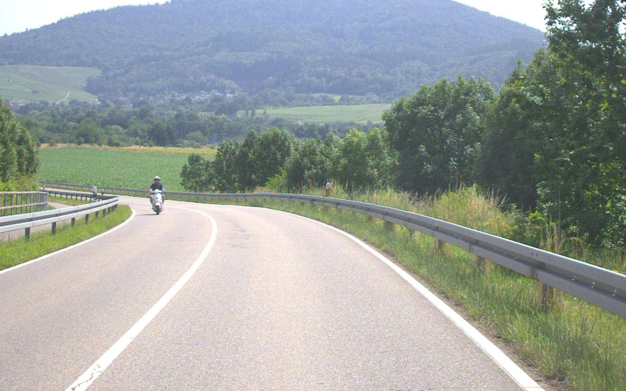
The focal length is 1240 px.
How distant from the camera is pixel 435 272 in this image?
1732 cm

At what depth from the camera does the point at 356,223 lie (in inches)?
1288

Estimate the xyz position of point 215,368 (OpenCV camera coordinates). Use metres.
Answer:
(-0.75, 1.32, 9.49)

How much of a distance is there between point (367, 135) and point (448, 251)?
45.1 m

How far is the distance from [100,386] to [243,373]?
1.14 metres

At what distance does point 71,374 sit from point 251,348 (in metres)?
1.82

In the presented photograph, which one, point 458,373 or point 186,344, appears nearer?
point 458,373

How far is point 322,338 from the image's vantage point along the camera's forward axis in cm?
1119

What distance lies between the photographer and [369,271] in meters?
18.7

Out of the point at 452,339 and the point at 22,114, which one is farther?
the point at 22,114

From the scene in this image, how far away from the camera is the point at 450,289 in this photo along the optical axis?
1545 cm

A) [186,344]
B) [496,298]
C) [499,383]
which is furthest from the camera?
[496,298]

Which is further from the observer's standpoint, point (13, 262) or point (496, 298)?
point (13, 262)

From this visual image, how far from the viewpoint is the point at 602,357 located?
8.81m

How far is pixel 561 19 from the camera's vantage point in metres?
20.4

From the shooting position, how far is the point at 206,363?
9.76m

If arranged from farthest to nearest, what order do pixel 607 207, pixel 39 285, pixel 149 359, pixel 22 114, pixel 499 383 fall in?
pixel 22 114, pixel 607 207, pixel 39 285, pixel 149 359, pixel 499 383

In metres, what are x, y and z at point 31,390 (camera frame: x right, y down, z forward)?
(-1.93, 1.33, 8.52)

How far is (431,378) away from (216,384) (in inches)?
61.1

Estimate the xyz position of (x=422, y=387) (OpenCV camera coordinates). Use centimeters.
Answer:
(75, 131, 852)

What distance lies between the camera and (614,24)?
61.4 ft

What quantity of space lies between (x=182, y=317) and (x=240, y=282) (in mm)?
4232

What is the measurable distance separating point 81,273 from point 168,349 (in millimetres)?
8996
